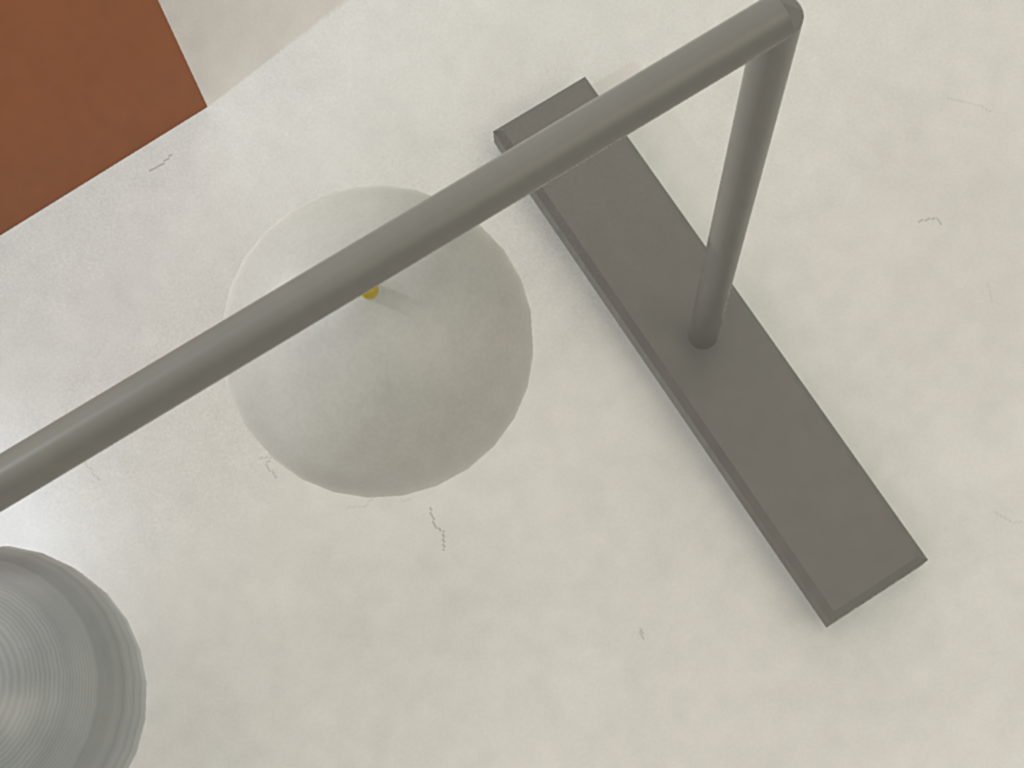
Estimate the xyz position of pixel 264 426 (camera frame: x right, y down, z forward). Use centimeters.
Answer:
(-4.3, 0.7, 30.7)

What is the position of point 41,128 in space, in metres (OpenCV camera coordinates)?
(-0.122, -0.066, 0.457)

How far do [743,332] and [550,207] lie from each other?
6.2 cm

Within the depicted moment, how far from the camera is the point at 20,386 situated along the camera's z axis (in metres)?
0.479

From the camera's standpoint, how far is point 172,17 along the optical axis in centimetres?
50.8

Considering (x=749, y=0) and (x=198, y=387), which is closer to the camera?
(x=198, y=387)

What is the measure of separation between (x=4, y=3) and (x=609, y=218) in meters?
0.164

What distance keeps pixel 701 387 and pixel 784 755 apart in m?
0.096

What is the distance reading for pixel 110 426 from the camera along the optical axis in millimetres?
275

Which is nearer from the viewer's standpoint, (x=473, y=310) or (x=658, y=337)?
(x=473, y=310)

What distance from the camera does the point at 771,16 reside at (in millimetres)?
289

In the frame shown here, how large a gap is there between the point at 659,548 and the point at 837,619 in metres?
0.049

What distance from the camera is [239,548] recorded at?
46.5 cm

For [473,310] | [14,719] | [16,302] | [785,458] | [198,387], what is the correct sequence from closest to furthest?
1. [198,387]
2. [473,310]
3. [14,719]
4. [785,458]
5. [16,302]

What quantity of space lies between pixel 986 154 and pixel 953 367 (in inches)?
2.47

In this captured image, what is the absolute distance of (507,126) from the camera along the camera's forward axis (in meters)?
0.482

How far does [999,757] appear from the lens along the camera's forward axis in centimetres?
44.4

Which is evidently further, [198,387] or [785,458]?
[785,458]

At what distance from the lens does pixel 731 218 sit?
1.222ft

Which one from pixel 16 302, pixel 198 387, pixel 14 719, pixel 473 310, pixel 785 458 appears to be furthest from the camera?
pixel 16 302

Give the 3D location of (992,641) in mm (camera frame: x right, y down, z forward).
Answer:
(123, 66, 452)

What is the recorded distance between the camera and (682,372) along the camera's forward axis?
1.514ft
